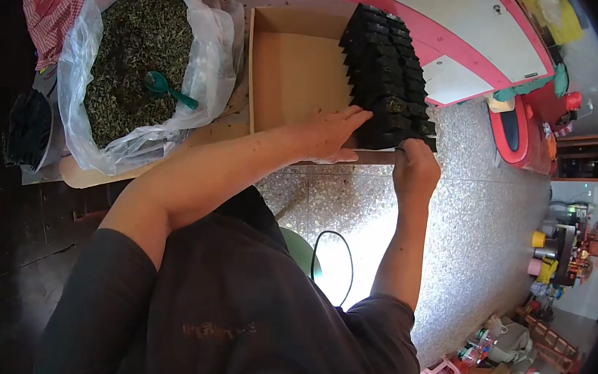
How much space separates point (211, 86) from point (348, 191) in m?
0.86

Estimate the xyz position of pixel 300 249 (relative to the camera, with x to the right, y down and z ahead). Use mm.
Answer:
(5, 146, 513)

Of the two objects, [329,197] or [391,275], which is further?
[329,197]

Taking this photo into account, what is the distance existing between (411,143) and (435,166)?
0.05 m

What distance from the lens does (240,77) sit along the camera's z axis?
36.9 cm

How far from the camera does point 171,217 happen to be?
0.663 feet

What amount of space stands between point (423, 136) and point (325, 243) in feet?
2.55

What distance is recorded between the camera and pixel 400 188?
12.17 inches

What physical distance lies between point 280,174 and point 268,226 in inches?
20.17

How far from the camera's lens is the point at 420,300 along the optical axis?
124.4cm

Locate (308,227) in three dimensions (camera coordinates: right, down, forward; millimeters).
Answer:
(44, 182, 999)

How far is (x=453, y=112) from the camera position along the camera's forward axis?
1.27 meters

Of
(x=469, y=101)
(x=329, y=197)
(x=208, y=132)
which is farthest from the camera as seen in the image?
(x=469, y=101)

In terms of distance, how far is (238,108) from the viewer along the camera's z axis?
38.4cm

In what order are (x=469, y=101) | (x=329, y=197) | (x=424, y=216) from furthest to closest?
1. (x=469, y=101)
2. (x=329, y=197)
3. (x=424, y=216)

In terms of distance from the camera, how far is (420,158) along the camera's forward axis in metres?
0.28

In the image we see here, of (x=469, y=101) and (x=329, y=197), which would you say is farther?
(x=469, y=101)

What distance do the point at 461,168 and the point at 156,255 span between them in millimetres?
1717

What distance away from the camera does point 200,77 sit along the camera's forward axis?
11.56 inches

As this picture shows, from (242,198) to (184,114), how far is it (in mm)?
219

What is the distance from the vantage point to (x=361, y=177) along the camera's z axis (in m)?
1.06

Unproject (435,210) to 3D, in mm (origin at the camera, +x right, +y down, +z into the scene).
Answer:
(862, 147, 1230)
